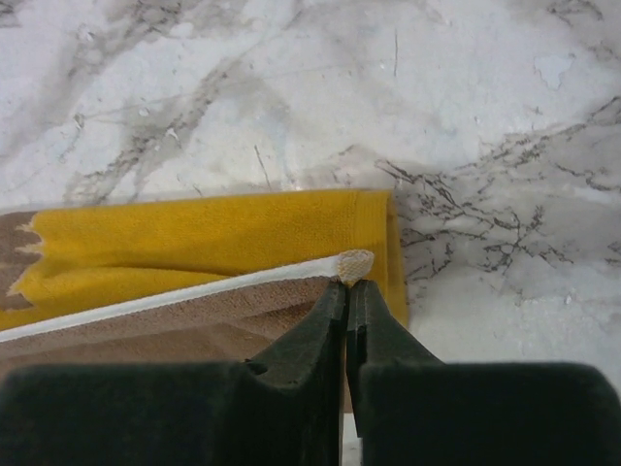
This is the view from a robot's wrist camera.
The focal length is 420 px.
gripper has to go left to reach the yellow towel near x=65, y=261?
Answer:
Yes.
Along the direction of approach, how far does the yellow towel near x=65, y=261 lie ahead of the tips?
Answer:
About 0.06 m.
